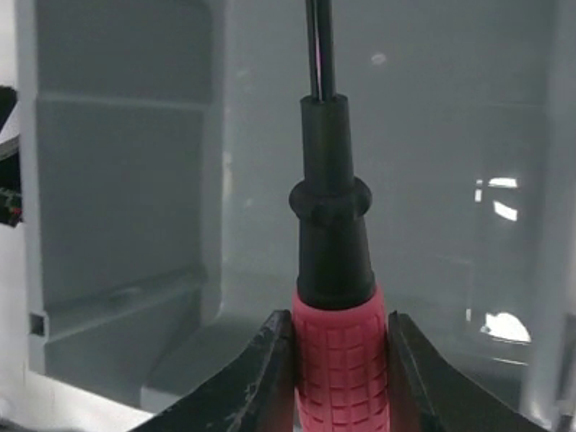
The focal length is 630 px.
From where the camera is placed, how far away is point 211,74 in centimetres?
46.7

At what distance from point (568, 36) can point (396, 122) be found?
207mm

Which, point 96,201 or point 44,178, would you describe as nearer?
point 44,178

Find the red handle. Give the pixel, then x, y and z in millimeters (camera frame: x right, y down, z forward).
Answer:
(341,392), at (12, 39, 134)

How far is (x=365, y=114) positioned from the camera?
16.71 inches

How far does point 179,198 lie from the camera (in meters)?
0.46

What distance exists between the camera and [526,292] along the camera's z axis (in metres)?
0.39

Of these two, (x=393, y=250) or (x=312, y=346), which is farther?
(x=393, y=250)

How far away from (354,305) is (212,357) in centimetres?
36.1

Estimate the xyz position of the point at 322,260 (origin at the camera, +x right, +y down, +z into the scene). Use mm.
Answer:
(7, 9, 125)

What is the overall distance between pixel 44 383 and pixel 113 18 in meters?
0.40

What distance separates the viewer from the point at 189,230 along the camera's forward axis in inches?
18.49

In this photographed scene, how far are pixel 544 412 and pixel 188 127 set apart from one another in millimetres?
313

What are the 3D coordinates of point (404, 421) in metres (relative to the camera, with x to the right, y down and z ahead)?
(0.020, 0.034, 0.102)

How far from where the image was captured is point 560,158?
0.706ft

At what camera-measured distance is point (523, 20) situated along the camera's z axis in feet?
1.21

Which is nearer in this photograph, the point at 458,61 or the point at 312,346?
the point at 312,346

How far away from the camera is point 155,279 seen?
442mm
